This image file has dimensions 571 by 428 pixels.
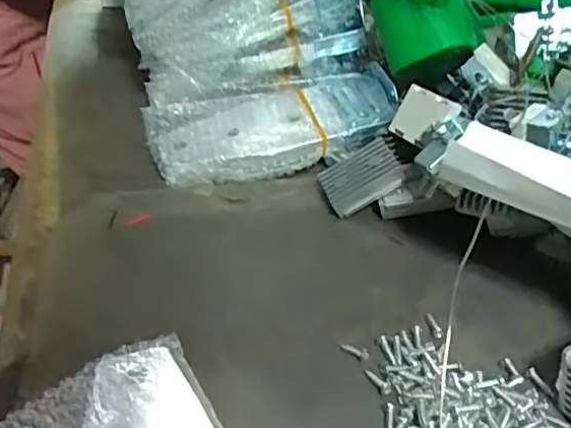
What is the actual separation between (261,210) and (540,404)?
6.91 inches

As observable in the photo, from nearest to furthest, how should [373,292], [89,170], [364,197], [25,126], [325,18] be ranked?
[373,292] < [364,197] < [89,170] < [325,18] < [25,126]

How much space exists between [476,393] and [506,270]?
90mm

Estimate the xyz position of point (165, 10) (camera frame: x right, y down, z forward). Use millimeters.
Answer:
(-79, -133, 391)

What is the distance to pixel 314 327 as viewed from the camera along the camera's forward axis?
286 millimetres

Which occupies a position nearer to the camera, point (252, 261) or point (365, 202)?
point (252, 261)

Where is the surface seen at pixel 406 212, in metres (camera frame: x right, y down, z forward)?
(0.070, -0.001, 0.347)

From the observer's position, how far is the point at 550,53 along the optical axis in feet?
1.222

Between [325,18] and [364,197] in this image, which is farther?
[325,18]

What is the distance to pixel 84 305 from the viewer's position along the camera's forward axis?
11.83 inches

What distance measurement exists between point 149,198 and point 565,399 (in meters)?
0.238

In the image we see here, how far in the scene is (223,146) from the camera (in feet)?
1.206

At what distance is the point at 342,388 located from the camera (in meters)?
0.265

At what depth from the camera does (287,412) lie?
0.257 meters

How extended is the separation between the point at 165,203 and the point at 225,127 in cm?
6.7

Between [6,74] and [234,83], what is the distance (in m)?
0.534

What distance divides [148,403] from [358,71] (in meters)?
0.284

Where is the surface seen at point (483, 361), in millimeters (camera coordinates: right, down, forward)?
(92, 68, 277)

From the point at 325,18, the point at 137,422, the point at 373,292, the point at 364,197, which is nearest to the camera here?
the point at 137,422

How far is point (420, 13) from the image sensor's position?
37.2 centimetres

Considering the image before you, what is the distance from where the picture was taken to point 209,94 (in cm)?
41.5

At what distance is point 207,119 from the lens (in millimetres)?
396

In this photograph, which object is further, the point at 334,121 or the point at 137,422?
the point at 334,121
